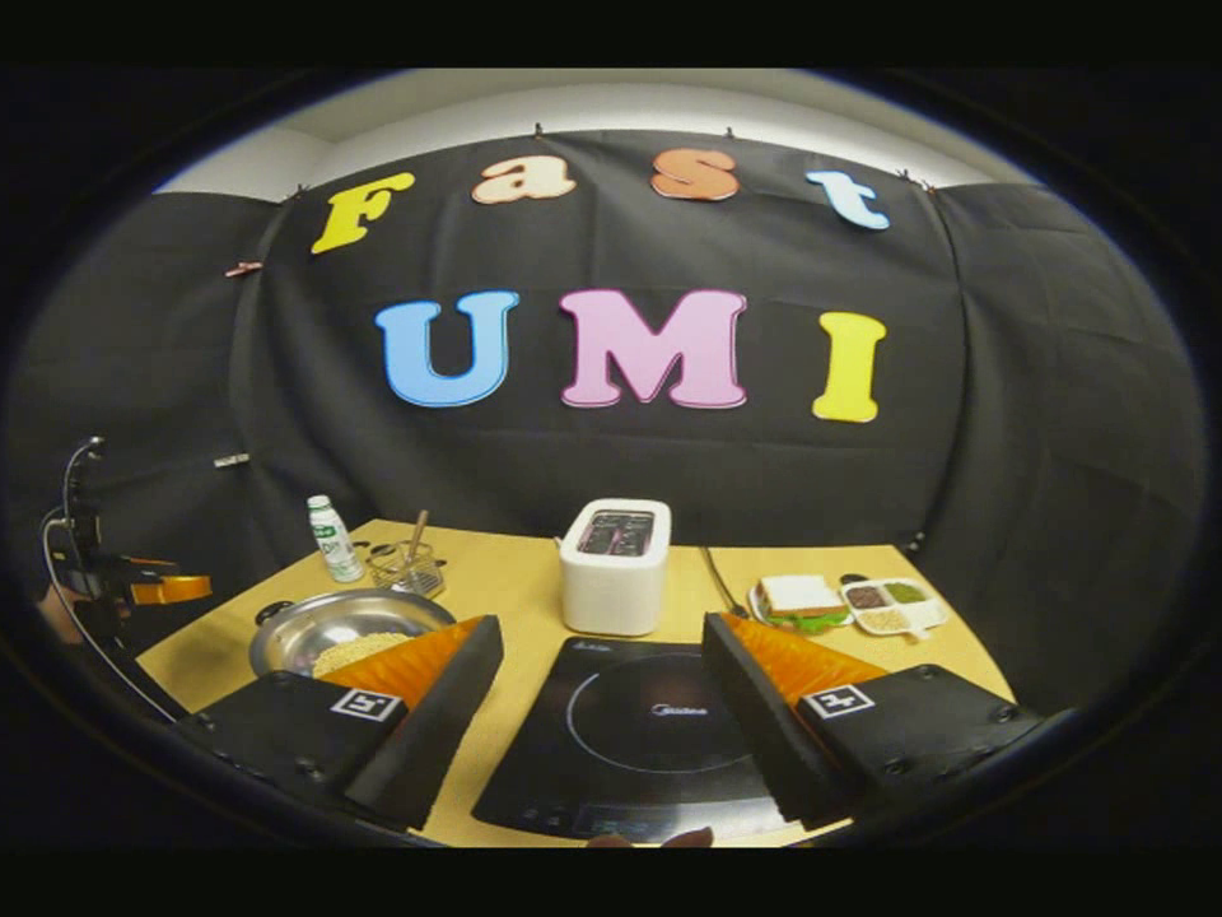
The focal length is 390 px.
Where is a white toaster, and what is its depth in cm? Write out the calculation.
Position in the image: (614, 545)
Edge pixels: (561, 563), (664, 570)
Apparent span = √((664 − 561)² + (570 − 563)²) = 103 px
Physical span ≈ 11.4 cm
Depth = focal length × physical span / apparent span = 390 × 11.4 / 103 = 43.2 cm
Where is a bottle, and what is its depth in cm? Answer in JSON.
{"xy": [330, 533], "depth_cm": 50.8}
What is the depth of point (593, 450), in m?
0.794
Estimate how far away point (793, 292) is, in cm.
60.2
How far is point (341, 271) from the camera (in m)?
0.591
